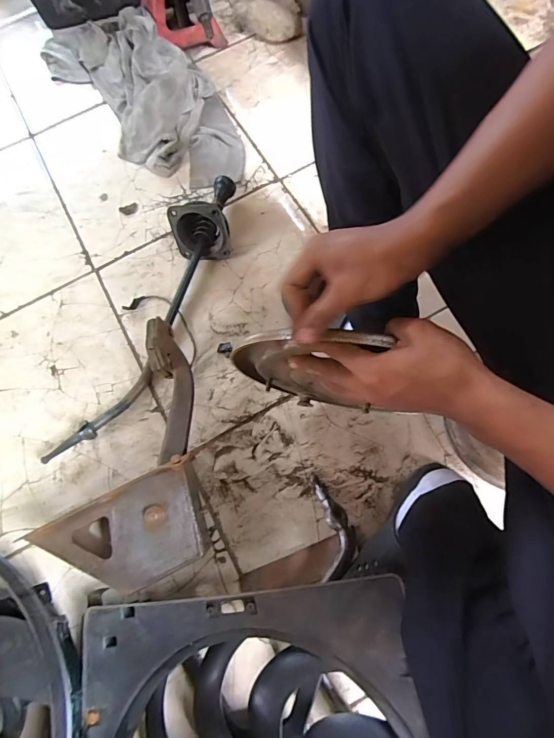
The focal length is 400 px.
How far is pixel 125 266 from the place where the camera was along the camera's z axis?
73.6cm

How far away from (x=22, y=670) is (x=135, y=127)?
2.957ft

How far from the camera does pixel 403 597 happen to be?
0.438 m

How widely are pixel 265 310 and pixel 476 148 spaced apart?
17.20 inches

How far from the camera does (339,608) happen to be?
1.496ft

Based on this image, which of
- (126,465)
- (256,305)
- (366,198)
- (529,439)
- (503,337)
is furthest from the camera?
(256,305)

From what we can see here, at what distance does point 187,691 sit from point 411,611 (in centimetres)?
33.0

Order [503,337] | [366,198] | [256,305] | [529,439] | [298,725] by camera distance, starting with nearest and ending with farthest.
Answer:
[529,439], [503,337], [366,198], [298,725], [256,305]

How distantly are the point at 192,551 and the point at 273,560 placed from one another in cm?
12.0

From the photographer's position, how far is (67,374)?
0.676 meters

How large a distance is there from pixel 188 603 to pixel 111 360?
0.399 m

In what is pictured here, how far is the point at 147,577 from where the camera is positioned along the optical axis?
0.521 meters

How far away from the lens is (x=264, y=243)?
74.2cm

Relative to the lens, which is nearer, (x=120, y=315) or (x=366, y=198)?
(x=366, y=198)

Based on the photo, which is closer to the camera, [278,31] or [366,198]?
[366,198]

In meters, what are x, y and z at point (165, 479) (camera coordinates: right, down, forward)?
(-0.154, 0.152, 0.545)

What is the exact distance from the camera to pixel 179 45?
0.882m

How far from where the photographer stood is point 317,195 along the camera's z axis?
76.7cm

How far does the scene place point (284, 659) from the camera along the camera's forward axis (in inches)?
19.23

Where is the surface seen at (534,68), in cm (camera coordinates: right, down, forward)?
(19.1, -22.3, 29.3)

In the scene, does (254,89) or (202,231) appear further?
(254,89)

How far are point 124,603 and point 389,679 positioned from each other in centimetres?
34.2

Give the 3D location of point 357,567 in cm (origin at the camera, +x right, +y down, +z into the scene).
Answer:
(10.6, 26.3, 52.5)
